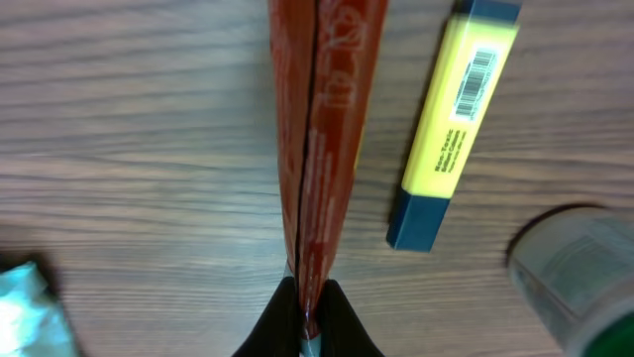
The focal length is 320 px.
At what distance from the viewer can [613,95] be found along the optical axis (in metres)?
0.145

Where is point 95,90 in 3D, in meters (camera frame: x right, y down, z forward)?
(-0.093, -0.037, 0.135)

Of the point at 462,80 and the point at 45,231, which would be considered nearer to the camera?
the point at 462,80

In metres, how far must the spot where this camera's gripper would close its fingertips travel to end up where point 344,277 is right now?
0.104

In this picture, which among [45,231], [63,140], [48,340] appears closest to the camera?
[63,140]

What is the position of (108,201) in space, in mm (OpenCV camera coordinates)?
(-105, 13, 163)

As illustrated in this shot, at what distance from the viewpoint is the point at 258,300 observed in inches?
7.97

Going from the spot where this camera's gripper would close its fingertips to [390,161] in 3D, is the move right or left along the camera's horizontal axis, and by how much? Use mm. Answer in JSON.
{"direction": "right", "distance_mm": 38}

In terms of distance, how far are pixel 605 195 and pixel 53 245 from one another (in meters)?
0.303

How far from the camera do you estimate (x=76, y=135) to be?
145mm

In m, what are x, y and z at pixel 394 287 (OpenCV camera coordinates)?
(0.051, 0.069, 0.200)

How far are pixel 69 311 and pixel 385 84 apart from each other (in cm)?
23.3

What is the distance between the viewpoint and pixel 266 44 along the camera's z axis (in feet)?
0.423

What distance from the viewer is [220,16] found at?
4.86 inches

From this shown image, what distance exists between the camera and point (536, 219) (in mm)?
178

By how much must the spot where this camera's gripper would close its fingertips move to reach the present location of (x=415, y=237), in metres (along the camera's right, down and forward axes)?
(0.051, -0.004, 0.067)

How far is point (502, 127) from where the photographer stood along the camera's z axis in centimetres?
15.1

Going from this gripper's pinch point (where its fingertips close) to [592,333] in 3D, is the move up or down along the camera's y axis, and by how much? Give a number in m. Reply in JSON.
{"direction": "down", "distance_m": 0.031}

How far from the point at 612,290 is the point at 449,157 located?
0.088 meters

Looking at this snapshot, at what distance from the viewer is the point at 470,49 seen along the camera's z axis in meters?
0.120

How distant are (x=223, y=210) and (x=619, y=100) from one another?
0.196 meters

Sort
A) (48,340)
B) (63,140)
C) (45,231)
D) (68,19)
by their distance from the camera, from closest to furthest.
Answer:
1. (68,19)
2. (63,140)
3. (45,231)
4. (48,340)

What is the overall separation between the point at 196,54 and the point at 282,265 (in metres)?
0.121

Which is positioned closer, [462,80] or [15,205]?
[462,80]

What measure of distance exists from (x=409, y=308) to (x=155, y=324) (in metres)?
0.169

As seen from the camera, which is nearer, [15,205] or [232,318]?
[15,205]

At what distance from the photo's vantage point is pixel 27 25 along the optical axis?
0.122 metres
